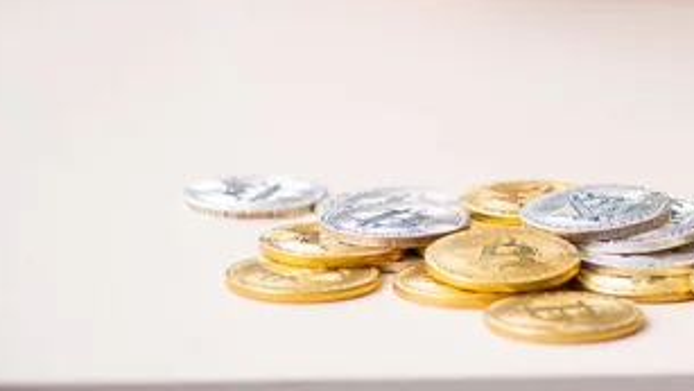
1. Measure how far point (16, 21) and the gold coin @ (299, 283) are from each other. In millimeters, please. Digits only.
336
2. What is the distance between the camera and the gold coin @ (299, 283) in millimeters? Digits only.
751
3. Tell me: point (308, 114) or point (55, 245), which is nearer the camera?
point (55, 245)
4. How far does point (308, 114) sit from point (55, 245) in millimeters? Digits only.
154
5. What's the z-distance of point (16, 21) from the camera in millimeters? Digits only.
1054
